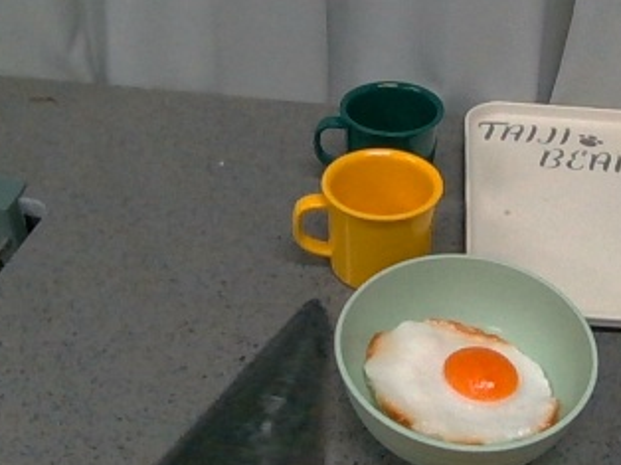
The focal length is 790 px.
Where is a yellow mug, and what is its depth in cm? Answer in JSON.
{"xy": [380, 196], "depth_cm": 54.0}
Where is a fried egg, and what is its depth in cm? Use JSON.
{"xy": [449, 380], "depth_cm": 42.4}
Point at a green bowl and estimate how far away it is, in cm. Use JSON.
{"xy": [503, 299], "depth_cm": 46.1}
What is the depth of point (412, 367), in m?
0.430
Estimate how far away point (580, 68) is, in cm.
69.6
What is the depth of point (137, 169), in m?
0.638
